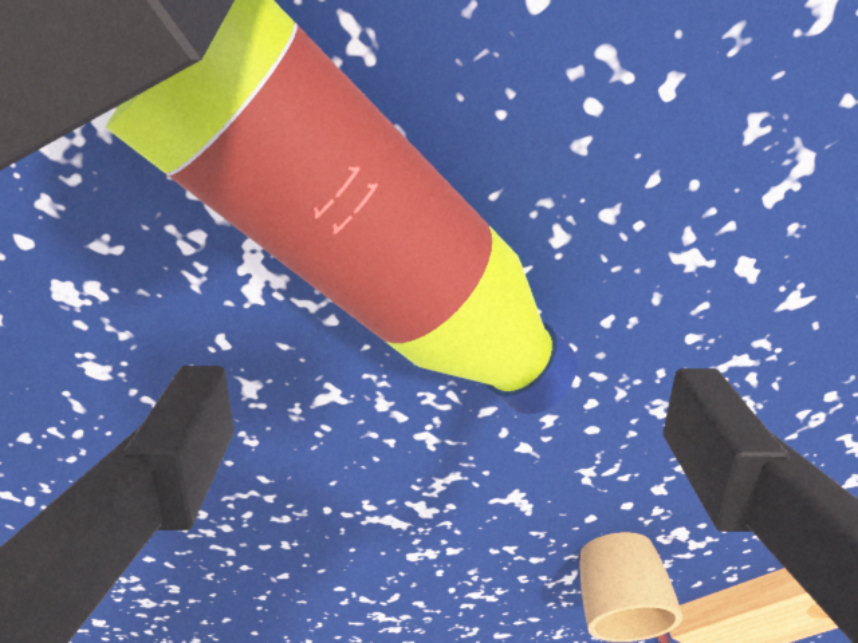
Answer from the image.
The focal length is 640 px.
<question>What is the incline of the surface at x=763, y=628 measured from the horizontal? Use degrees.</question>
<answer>0</answer>
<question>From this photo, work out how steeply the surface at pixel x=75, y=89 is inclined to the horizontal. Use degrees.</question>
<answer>0</answer>
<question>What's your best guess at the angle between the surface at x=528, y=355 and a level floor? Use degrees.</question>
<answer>40</answer>
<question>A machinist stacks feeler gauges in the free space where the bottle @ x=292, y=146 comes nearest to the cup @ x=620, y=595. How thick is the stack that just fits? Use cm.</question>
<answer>16.4</answer>
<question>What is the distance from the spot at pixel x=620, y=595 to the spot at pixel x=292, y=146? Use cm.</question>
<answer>28.9</answer>
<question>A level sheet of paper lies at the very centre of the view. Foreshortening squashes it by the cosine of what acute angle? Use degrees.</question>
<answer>44</answer>
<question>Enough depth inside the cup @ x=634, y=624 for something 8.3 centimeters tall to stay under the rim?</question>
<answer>nope</answer>
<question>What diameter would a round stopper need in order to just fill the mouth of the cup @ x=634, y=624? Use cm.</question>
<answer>4.2</answer>
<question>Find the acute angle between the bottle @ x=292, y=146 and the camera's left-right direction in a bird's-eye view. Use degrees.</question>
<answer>50</answer>
